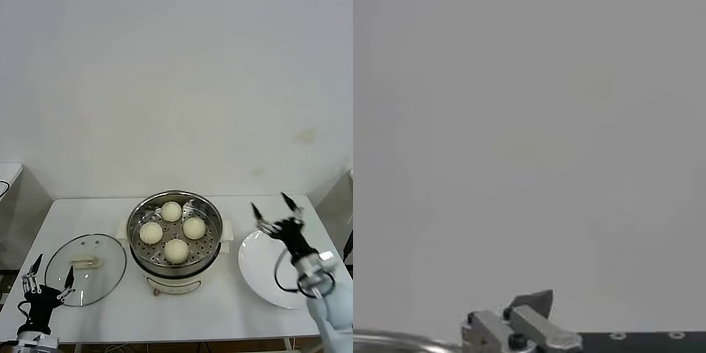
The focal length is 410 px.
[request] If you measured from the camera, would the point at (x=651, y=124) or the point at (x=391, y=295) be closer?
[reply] point at (x=651, y=124)
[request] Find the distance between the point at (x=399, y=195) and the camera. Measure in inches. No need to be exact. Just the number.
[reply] 33
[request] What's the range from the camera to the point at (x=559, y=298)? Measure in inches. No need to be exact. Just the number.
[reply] 23
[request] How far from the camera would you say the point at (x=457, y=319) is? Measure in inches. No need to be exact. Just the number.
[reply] 27
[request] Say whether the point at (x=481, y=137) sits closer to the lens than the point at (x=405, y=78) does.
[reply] yes
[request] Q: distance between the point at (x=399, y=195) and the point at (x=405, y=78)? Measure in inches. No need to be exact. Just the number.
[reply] 10
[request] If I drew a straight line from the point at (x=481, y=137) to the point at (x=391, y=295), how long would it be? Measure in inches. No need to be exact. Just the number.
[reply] 13
